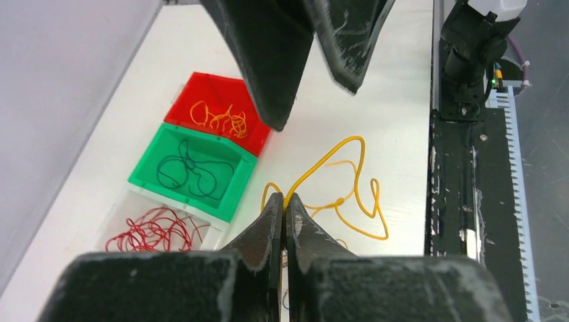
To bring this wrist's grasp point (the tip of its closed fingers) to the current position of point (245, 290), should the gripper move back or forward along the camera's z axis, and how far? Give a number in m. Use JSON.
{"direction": "back", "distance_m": 0.108}

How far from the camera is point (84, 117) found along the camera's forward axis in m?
0.659

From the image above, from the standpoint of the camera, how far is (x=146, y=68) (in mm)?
713

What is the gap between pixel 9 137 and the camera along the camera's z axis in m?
0.526

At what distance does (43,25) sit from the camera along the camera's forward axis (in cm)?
56.1

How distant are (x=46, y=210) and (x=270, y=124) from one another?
67.1 cm

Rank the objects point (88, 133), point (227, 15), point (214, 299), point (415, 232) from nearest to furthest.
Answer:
point (214, 299) < point (227, 15) < point (415, 232) < point (88, 133)

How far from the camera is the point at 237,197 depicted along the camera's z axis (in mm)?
480

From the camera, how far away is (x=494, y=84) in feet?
1.670

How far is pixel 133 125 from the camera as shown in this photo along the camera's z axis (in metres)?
0.639

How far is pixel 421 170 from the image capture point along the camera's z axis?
473 mm

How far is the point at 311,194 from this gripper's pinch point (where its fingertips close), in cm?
34.5

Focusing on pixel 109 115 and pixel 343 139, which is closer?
pixel 343 139

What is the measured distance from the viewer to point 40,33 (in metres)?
0.557

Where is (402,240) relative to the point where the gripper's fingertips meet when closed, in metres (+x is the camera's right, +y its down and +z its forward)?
(0.172, 0.099, 0.284)

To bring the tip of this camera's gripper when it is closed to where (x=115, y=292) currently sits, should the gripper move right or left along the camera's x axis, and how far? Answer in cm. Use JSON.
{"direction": "left", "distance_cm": 1.7}

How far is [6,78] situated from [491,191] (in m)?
0.837

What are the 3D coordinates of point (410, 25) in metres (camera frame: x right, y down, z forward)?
(0.257, -0.289, 0.608)

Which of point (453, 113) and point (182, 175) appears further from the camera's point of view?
point (182, 175)

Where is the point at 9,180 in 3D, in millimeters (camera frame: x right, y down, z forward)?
(-519, 35, 533)

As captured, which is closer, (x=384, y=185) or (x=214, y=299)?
(x=214, y=299)

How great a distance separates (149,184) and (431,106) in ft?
1.662

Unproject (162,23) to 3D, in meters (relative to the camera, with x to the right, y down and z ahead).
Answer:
(-0.343, -0.375, 0.780)

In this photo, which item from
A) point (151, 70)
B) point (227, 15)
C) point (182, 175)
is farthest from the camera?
point (151, 70)

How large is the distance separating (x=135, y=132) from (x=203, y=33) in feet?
0.994

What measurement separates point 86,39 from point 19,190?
35.0 centimetres

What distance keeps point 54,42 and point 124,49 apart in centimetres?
17.4
